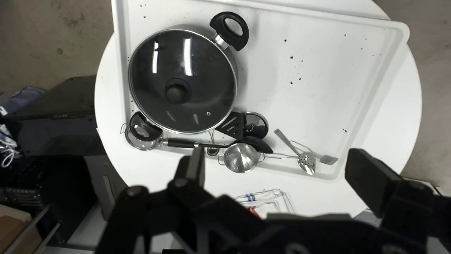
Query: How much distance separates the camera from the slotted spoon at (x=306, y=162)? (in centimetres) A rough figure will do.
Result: 71 centimetres
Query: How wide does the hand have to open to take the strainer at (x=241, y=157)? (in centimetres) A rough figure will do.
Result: 9 centimetres
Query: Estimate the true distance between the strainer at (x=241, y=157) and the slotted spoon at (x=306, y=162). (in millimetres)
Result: 179 millimetres
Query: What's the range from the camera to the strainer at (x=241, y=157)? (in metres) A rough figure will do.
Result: 0.70 metres
